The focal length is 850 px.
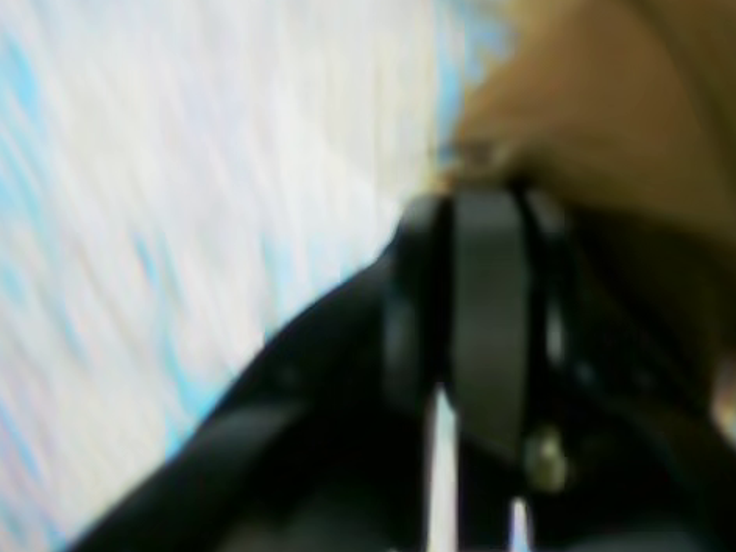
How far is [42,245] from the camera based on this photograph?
0.525 m

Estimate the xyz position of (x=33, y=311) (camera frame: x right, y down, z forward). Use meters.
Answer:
(-0.194, 0.021, 0.531)

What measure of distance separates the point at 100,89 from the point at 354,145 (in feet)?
0.573

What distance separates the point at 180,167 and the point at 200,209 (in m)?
0.025

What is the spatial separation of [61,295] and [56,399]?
0.202ft

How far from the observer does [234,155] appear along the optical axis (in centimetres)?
43.1

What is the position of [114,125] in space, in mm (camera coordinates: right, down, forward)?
(-134, -81, 483)

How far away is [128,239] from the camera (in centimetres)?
48.0

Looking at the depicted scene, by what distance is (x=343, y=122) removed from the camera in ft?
1.289

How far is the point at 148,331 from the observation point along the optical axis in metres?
0.471

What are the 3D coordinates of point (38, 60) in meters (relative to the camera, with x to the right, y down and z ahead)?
(-0.186, -0.123, 0.519)

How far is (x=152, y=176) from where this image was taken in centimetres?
46.6

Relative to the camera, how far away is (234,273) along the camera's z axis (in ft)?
1.425

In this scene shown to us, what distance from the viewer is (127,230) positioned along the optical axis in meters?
0.479

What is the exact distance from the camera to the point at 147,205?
46.9 cm
